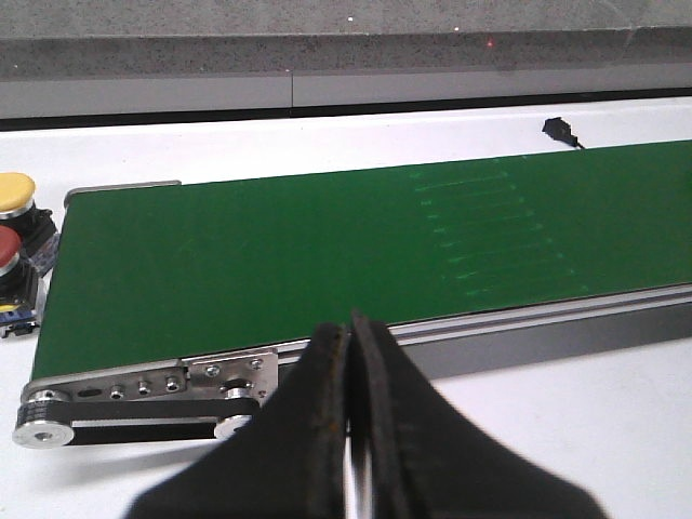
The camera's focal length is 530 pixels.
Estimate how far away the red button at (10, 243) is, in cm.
35.3
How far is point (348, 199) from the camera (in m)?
0.400
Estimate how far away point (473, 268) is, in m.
0.357
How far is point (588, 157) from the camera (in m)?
0.458
